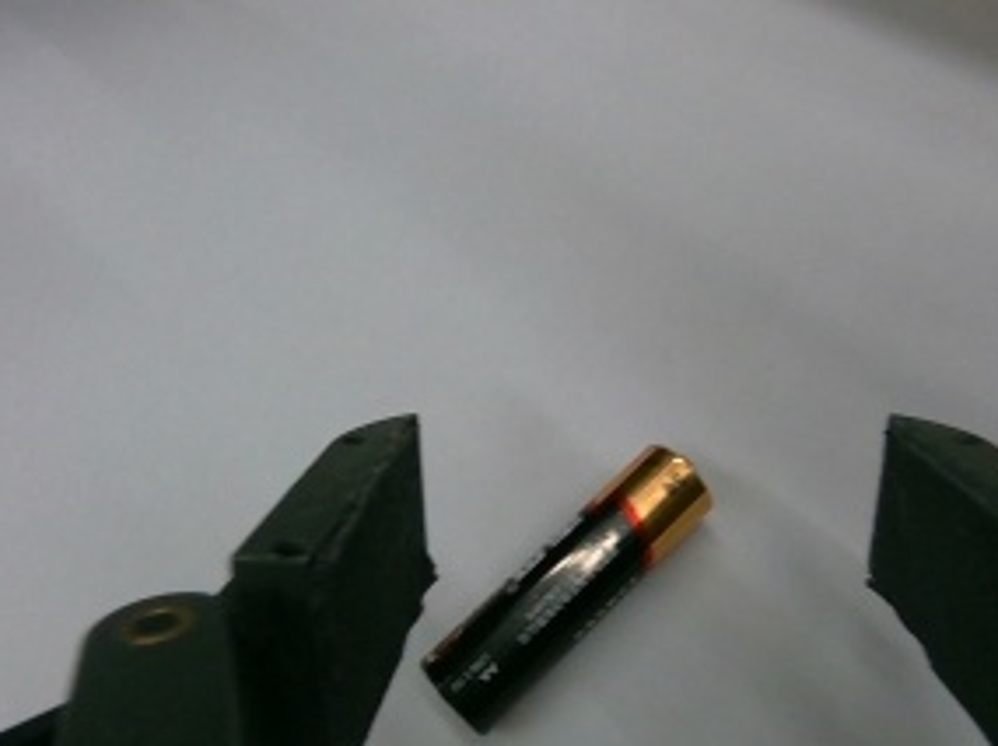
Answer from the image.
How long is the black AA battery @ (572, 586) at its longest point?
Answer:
4.9 centimetres
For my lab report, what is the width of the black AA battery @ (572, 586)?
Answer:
1.2 centimetres
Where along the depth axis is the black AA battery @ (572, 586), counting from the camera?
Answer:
10.9 centimetres
